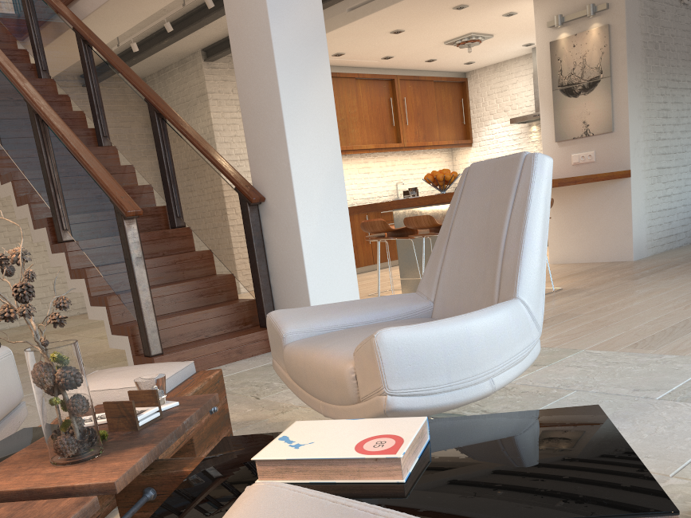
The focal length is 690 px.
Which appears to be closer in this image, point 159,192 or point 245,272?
point 245,272

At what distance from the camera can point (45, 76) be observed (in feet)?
23.0

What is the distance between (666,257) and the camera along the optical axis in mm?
7271

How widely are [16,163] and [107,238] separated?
1470mm

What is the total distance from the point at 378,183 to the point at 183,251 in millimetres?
5970

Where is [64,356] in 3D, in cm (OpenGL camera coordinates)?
(-63, -22, -155)

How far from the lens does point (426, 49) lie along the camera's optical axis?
9775 millimetres

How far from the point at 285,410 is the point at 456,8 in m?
5.92

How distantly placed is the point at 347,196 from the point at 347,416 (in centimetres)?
862

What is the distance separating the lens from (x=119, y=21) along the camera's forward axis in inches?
275

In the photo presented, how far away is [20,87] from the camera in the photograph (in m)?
5.02

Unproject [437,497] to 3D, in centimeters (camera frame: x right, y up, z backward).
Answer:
(17, -43, -122)

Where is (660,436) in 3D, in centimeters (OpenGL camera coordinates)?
(107, -60, -228)

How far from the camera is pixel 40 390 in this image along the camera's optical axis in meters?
1.55

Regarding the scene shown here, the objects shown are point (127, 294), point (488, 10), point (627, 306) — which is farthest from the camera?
point (488, 10)

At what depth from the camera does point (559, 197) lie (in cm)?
786

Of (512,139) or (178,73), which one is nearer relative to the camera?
(178,73)

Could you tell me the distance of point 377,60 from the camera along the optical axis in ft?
33.0

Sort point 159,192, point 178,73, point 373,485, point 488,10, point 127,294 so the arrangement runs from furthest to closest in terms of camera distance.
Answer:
1. point 178,73
2. point 488,10
3. point 159,192
4. point 127,294
5. point 373,485

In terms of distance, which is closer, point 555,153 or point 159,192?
point 159,192

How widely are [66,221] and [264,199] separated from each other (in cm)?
140

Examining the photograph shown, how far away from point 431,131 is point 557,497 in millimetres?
10528

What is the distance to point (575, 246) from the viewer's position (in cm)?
778
